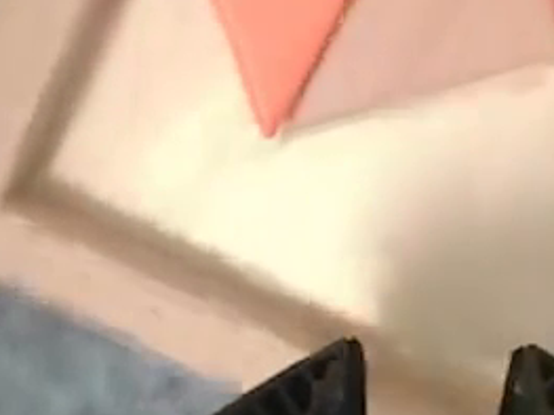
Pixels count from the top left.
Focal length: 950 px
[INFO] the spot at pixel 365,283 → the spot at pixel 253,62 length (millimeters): 34
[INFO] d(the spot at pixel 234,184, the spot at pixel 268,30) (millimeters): 22
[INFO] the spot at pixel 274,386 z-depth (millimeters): 114
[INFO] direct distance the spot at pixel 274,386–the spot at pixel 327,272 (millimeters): 24
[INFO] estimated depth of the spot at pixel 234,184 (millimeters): 131
